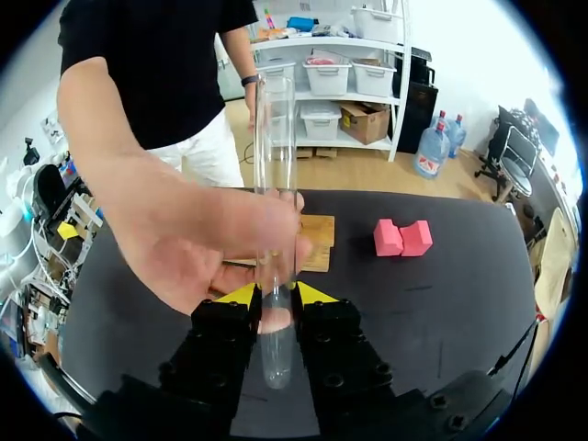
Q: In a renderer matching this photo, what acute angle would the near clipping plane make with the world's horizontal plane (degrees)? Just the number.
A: 35
